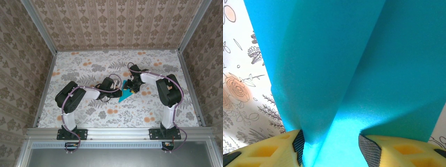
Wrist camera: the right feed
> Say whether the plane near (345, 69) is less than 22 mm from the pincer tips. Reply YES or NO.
NO.
